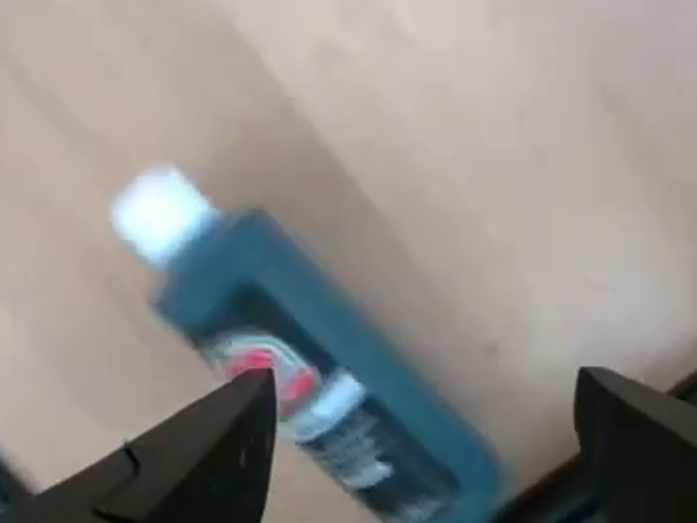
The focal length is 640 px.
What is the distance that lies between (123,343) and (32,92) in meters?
0.098

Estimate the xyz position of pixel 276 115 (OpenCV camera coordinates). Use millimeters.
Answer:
(-26, -52, 233)

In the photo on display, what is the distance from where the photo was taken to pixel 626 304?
250 mm

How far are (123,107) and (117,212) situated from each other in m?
0.038

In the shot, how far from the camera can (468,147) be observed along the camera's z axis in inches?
9.29

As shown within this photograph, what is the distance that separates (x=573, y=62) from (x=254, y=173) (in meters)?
0.121

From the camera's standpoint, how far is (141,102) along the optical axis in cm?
23.2

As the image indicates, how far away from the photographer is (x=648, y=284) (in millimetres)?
248

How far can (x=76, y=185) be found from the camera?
238 millimetres

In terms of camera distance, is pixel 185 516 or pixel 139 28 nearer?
pixel 185 516

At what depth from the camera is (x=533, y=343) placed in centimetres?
25.4

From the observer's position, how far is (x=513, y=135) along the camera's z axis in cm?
23.5

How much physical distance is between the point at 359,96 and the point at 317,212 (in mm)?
45

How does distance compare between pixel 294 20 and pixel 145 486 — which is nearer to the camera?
pixel 145 486

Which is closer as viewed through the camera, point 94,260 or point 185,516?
point 185,516

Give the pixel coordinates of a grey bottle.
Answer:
(299,395)

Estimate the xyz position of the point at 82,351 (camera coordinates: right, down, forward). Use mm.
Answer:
(-105, 36, 253)

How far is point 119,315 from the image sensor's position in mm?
250
